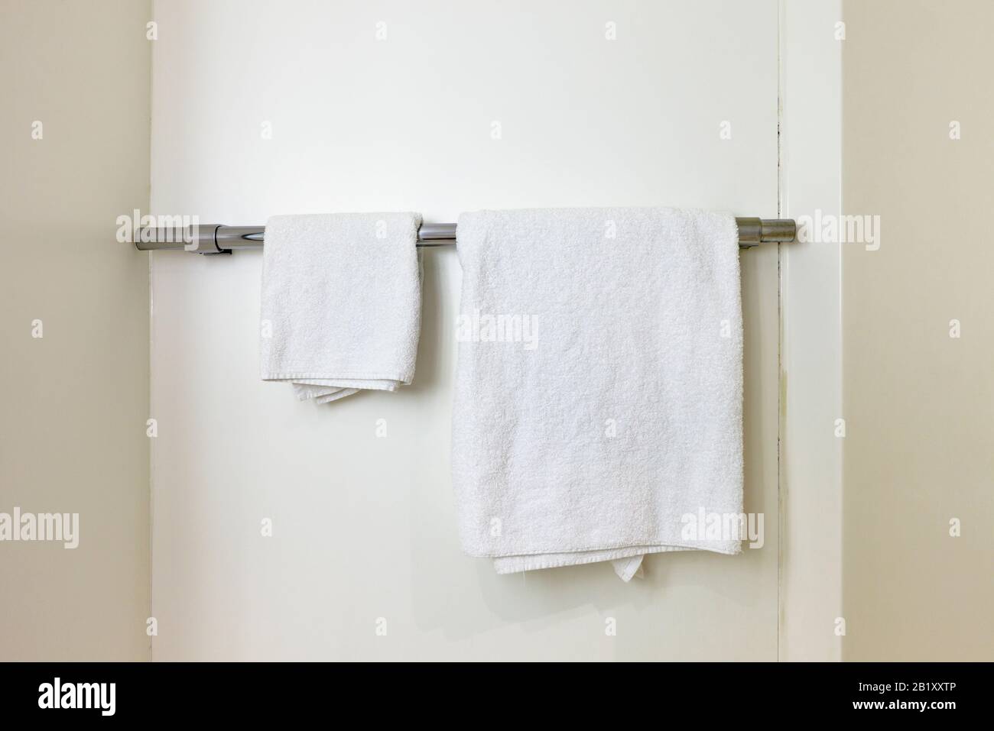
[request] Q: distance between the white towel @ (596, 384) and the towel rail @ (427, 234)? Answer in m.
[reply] 0.278m
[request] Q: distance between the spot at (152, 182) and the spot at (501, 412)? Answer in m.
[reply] 0.577m
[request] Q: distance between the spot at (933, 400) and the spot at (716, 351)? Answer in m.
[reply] 0.249m
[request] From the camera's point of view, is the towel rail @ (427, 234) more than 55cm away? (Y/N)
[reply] Y
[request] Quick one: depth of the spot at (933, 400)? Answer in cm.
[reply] 91.5cm
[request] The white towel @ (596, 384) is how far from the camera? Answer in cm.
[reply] 96.2cm
